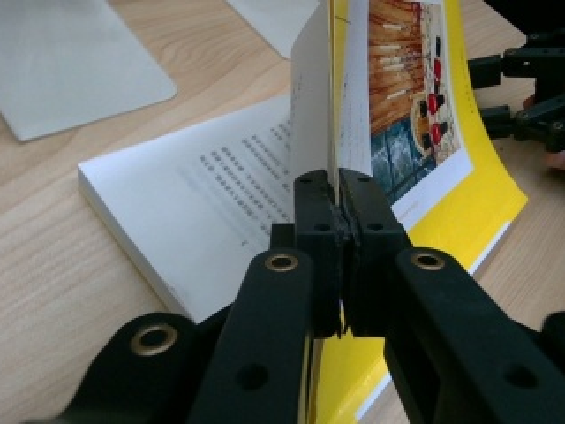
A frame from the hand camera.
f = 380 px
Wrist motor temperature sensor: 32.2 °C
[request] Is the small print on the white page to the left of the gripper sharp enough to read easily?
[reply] No, the print is too blurry to read easily.
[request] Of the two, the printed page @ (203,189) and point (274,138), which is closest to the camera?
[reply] the printed page @ (203,189)
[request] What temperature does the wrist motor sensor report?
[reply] 32.2 °C
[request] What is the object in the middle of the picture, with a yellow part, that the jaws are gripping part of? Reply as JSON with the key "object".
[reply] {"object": "book"}
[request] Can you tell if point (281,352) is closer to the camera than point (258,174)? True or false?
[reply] true
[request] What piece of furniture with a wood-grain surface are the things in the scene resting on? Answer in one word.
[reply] Table
